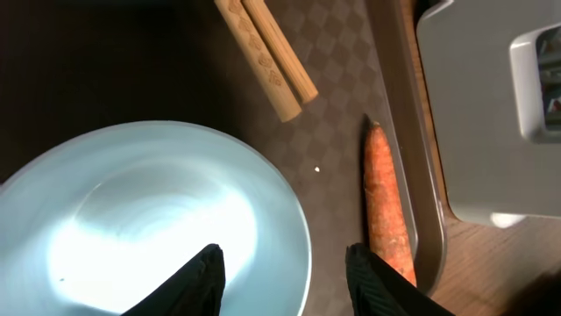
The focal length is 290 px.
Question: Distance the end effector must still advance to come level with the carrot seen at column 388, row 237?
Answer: 6.8 cm

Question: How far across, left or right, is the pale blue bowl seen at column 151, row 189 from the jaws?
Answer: left by 6.2 cm

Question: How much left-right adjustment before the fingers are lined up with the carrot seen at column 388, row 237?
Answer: right by 6.7 cm

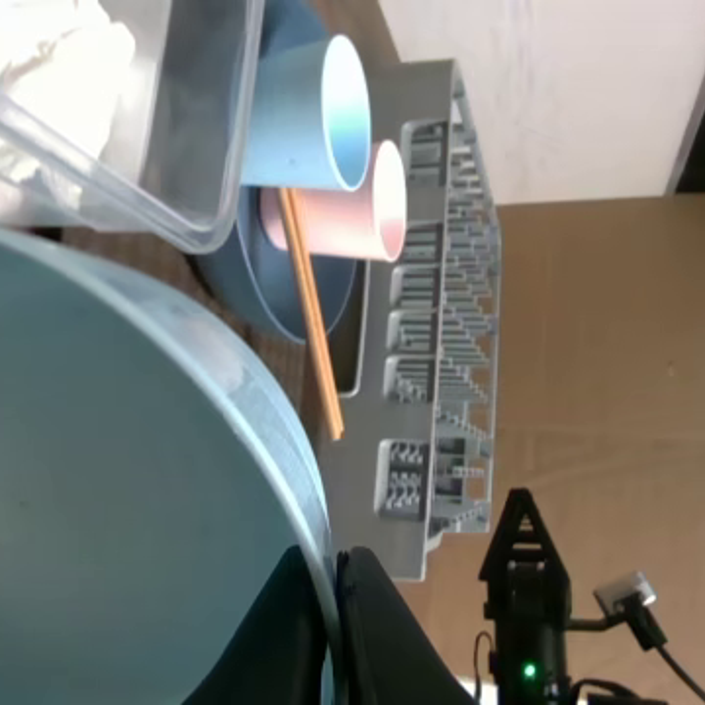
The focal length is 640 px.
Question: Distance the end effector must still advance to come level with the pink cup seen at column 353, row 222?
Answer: 31.5 cm

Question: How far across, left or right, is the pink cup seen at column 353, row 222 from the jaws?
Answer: right by 1.9 cm

